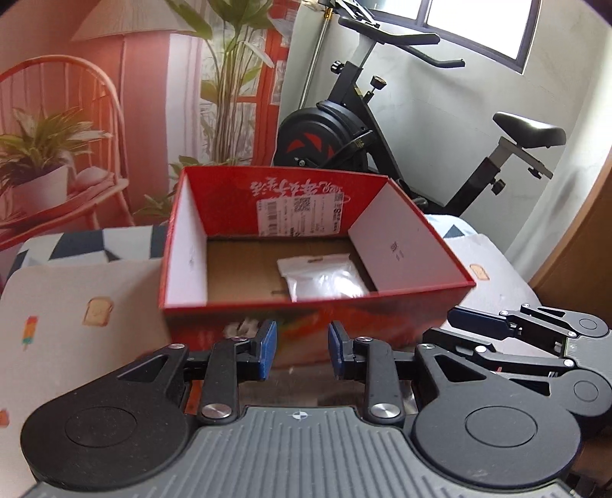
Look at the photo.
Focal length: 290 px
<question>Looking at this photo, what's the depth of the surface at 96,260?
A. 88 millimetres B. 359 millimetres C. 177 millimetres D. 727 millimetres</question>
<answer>B. 359 millimetres</answer>
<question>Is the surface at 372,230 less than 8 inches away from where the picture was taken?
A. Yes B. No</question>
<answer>B. No</answer>
